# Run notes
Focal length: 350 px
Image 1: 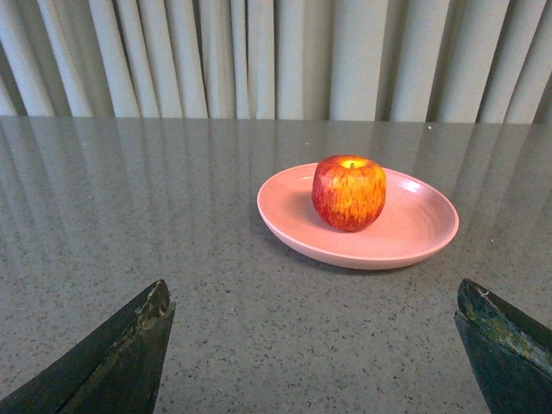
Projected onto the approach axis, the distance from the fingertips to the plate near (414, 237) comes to 195 mm.
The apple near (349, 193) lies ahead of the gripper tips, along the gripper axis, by 191 mm.
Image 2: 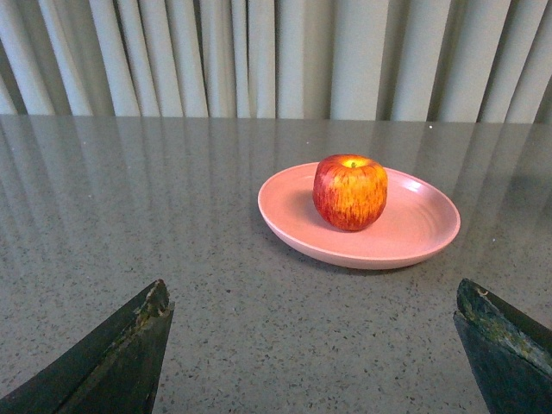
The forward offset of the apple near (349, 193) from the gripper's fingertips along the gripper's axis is 190 mm.
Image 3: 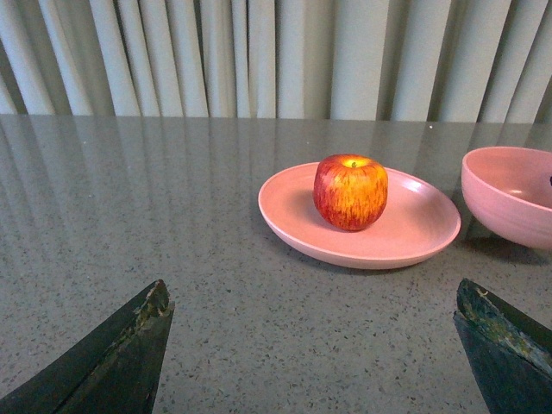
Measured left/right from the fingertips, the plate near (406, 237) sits 116 mm right.
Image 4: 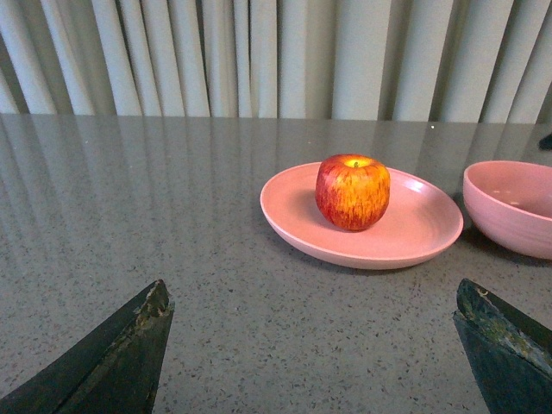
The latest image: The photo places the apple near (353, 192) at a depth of 299 mm.
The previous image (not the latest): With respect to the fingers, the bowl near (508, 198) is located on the right.
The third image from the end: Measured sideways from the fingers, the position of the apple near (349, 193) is 56 mm right.
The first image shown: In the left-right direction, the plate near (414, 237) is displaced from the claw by 124 mm right.
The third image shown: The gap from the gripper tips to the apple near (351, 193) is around 209 mm.
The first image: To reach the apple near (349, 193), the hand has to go right.
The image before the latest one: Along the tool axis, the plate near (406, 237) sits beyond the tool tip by 195 mm.
